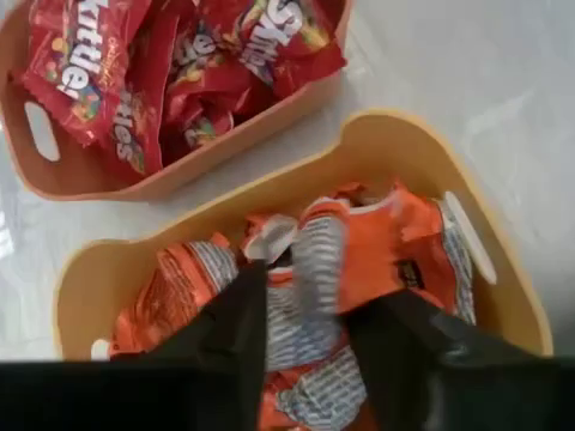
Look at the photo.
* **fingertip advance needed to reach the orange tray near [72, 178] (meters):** 0.077
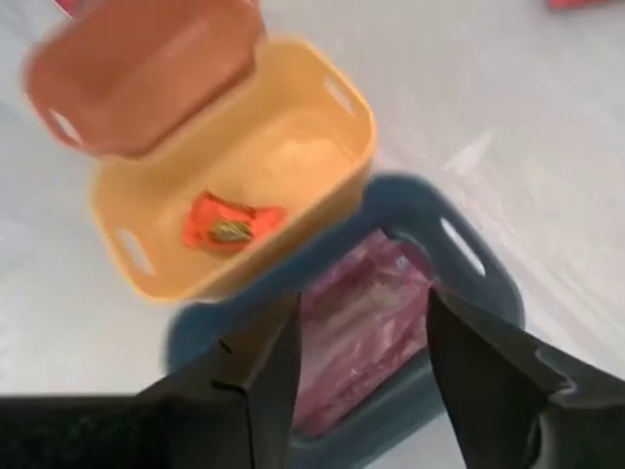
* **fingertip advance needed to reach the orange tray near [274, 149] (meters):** 0.196
